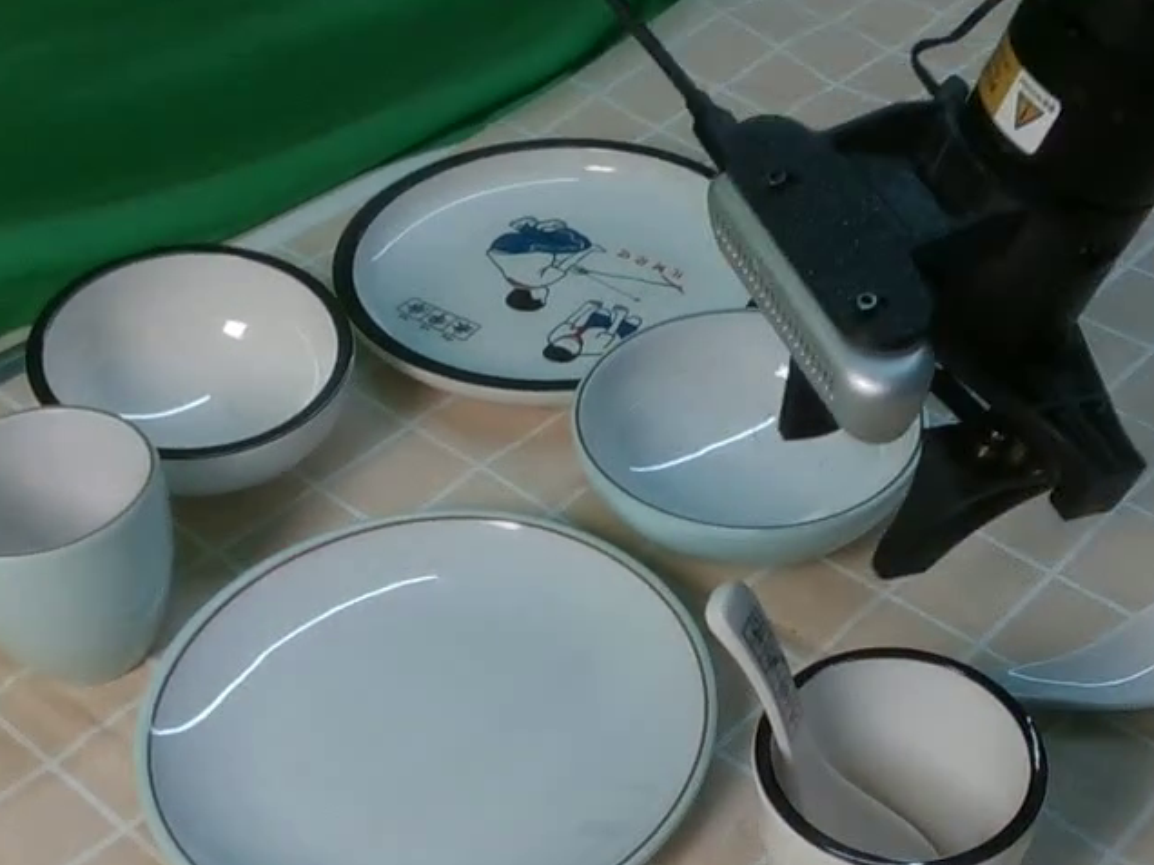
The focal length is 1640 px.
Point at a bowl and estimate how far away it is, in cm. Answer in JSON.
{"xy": [191, 338], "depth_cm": 62.6}
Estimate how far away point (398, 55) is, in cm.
77.8
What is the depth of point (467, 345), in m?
0.678
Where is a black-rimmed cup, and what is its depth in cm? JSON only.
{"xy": [933, 740], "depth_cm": 47.0}
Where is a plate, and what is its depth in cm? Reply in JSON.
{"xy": [425, 746], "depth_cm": 52.5}
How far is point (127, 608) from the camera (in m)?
0.527
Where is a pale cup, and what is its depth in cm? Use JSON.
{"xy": [39, 495], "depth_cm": 53.1}
